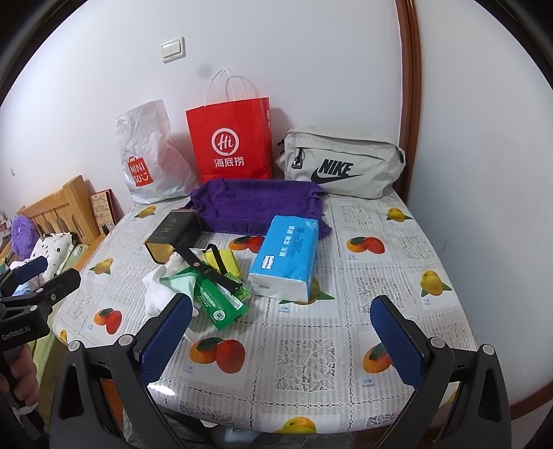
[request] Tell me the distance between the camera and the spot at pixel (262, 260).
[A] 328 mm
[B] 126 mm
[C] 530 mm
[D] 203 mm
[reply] [A] 328 mm
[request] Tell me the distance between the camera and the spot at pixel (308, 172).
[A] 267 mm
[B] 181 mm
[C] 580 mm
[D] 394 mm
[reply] [C] 580 mm
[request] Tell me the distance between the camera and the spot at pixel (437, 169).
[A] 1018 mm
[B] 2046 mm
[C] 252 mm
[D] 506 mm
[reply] [D] 506 mm
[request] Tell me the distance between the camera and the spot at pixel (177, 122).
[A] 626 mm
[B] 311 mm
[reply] [A] 626 mm
